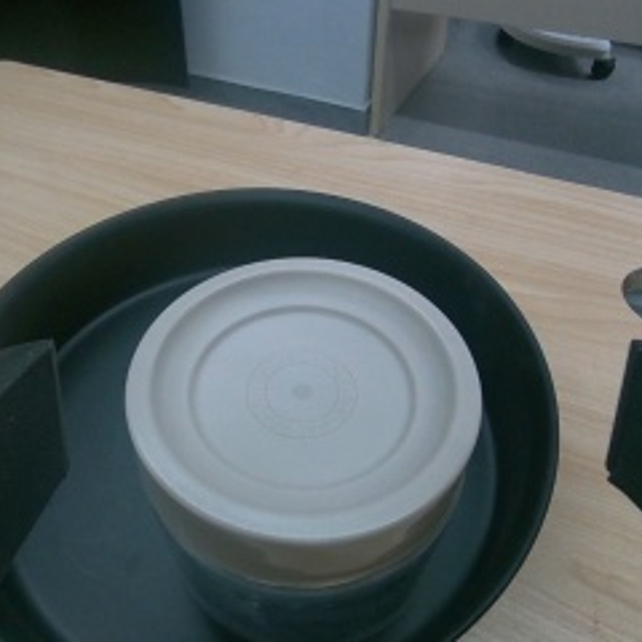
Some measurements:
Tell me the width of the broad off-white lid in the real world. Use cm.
Approximately 7.3 centimeters.

